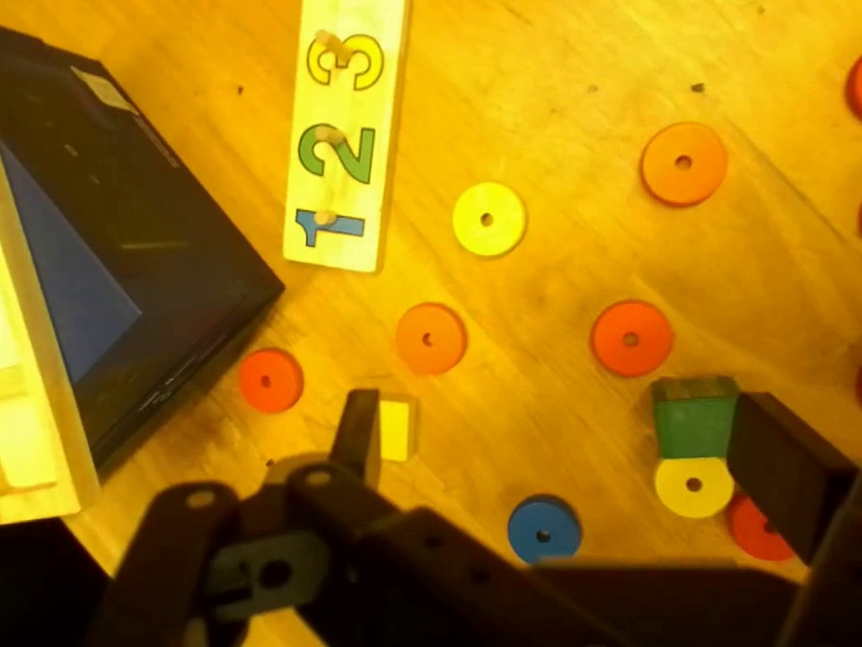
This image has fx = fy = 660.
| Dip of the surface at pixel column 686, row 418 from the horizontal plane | 1° |
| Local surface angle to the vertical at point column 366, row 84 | 89° |
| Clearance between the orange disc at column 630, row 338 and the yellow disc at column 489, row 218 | 55 mm |
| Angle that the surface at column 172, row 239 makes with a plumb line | 1° |
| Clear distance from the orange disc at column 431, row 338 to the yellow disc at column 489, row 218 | 33 mm |
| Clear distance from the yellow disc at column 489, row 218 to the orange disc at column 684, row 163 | 57 mm |
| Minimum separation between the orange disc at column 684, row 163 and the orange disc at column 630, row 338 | 48 mm |
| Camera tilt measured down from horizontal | 73° |
